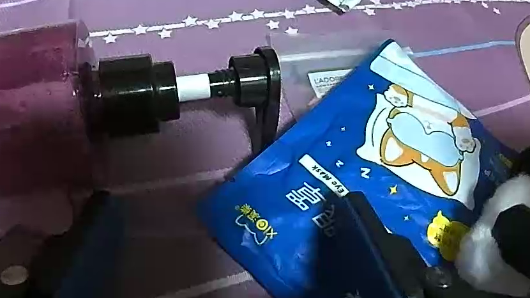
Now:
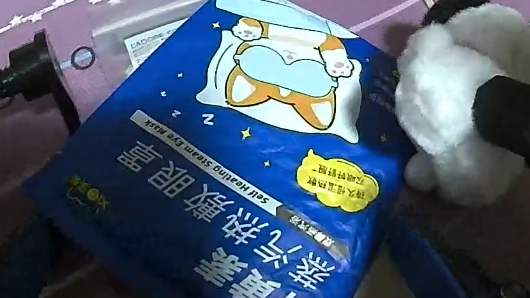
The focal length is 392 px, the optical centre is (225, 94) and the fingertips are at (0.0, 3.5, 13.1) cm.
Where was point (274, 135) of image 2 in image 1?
[413, 195]
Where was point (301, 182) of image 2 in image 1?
[429, 237]
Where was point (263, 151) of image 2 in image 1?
[404, 207]
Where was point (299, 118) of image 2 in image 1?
[434, 182]
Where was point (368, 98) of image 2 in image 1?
[484, 173]
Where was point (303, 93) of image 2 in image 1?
[438, 161]
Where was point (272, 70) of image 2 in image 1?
[416, 136]
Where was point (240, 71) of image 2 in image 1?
[392, 134]
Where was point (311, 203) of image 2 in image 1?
[435, 256]
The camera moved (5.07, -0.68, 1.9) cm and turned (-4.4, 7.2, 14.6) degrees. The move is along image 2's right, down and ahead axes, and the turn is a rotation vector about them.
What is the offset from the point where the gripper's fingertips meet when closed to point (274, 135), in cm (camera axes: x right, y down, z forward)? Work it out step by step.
Match in image 1: (413, 195)
Lens distortion: too large to triangulate
Depth ≈ 12.3 cm
Right of the camera = (x − centre x) × depth / focal length = (274 − 225) × 12.3 / 392 = 1.5 cm
Down from the camera = (y − centre y) × depth / focal length = (135 − 94) × 12.3 / 392 = 1.3 cm
Offset = (right, down, depth) − fingertips = (1.5, 1.3, 12.3) − (0.0, 3.5, 13.1) = (1.5, -2.2, -0.8) cm
If I closed now, would that point be between the fingertips? no
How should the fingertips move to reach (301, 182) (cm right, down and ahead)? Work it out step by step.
Match in image 1: (429, 237)
Lens distortion: too large to triangulate
Depth ≈ 11.4 cm
Right of the camera = (x − centre x) × depth / focal length = (301 − 225) × 11.4 / 392 = 2.2 cm
Down from the camera = (y − centre y) × depth / focal length = (182 − 94) × 11.4 / 392 = 2.6 cm
Offset = (right, down, depth) − fingertips = (2.2, 2.6, 11.4) − (0.0, 3.5, 13.1) = (2.2, -0.9, -1.7) cm
If I closed now, would that point be between the fingertips? maybe
